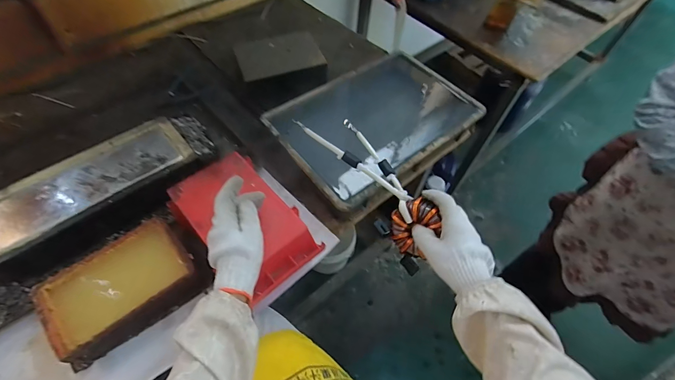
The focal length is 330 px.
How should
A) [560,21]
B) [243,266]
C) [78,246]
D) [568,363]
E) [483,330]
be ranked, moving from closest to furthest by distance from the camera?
[568,363] → [483,330] → [243,266] → [78,246] → [560,21]

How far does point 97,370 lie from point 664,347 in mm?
1841

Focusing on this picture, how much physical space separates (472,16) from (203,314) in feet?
4.263

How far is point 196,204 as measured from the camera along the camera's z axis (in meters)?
0.539

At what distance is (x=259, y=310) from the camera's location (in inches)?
21.93

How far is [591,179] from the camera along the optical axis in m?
0.796

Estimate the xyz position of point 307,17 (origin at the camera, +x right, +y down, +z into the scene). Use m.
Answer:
(-0.098, -0.564, 1.079)

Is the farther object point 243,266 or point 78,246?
point 78,246

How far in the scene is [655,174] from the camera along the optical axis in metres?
0.664

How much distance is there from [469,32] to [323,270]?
3.307 feet

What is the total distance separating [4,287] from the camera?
22.20 inches

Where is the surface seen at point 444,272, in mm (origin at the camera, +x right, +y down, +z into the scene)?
(134, 103, 413)

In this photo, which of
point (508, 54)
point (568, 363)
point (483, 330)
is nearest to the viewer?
point (568, 363)

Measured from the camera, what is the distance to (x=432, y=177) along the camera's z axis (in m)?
1.308

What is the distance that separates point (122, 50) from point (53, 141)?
0.315m

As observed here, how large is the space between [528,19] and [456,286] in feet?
4.085

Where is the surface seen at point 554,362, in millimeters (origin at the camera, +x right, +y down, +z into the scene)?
(215, 171, 327)

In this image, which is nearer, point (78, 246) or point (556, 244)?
point (78, 246)

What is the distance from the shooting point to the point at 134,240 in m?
0.552

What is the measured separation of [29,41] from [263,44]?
0.567 m

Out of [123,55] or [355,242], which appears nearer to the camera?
[123,55]

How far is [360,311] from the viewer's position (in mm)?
1385

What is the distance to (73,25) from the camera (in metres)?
0.834
